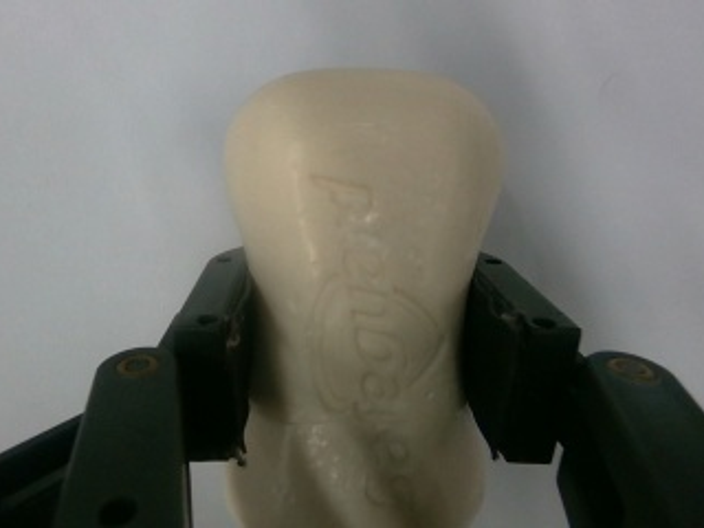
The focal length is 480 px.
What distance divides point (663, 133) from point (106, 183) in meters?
0.173

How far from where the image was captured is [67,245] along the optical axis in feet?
0.451

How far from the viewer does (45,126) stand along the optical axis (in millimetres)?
134

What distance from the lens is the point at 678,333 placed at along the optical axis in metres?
0.166

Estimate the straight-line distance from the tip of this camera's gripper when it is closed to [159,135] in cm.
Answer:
7.6

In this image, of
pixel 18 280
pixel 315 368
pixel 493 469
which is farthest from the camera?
pixel 493 469

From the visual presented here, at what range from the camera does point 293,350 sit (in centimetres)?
7.2

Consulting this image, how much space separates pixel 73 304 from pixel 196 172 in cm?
5.6

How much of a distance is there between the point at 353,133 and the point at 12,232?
12.3cm

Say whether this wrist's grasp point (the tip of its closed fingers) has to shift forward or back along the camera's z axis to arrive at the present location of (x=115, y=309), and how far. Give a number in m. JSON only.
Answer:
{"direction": "forward", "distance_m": 0.028}

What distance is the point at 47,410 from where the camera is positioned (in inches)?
5.55

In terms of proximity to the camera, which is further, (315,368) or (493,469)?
(493,469)

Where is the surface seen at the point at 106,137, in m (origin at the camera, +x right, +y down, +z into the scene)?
(-0.074, -0.038, 0.136)

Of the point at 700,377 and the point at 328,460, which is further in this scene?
the point at 700,377

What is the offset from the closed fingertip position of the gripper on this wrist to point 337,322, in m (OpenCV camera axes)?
(0.000, 0.002, -0.043)

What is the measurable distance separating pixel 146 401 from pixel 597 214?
0.149 metres

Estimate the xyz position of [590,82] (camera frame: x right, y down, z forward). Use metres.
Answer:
(0.073, -0.056, 0.154)

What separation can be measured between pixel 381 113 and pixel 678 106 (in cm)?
13.3

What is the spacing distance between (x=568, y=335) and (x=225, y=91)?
0.380 feet

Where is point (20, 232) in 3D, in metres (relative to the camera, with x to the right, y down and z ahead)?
(-0.101, -0.010, 0.135)

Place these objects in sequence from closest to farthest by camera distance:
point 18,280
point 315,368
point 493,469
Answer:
point 315,368
point 18,280
point 493,469

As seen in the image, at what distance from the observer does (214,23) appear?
0.138 metres

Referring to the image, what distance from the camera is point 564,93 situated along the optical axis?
0.503ft

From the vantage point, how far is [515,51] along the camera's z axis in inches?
5.92

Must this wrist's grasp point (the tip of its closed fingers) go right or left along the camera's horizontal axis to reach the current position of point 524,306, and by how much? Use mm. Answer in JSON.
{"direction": "right", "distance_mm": 28}

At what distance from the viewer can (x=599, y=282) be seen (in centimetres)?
16.1
